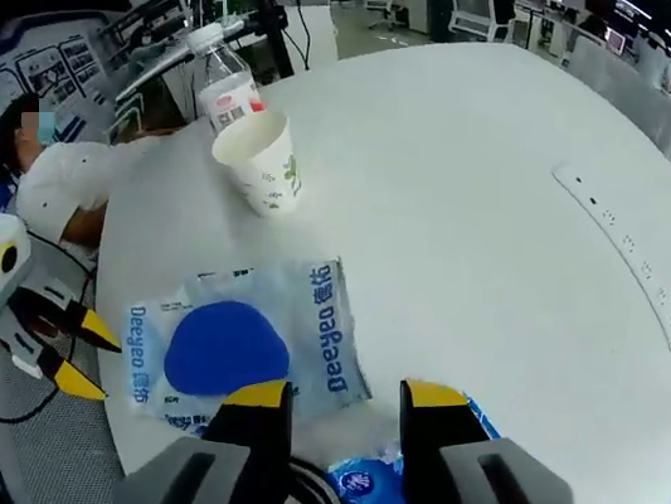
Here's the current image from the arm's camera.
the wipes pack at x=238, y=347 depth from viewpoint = 175 millimeters
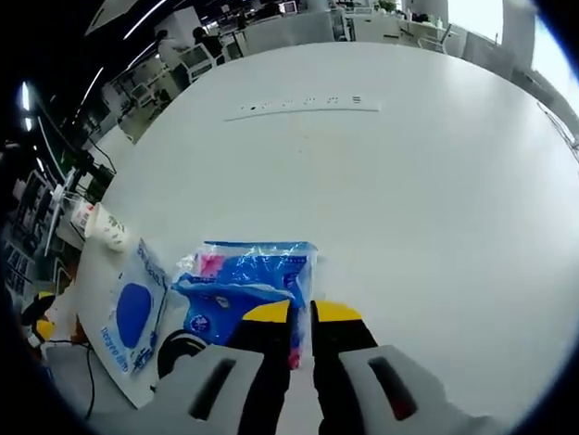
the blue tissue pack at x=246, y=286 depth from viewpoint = 140 millimeters
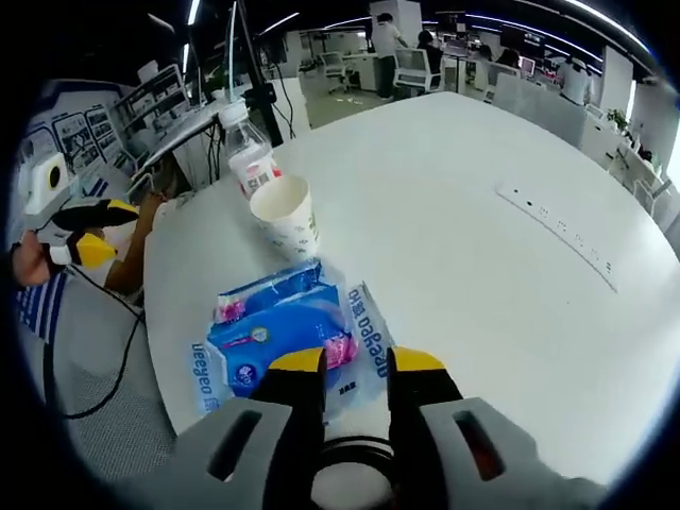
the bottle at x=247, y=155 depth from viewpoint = 209 millimeters
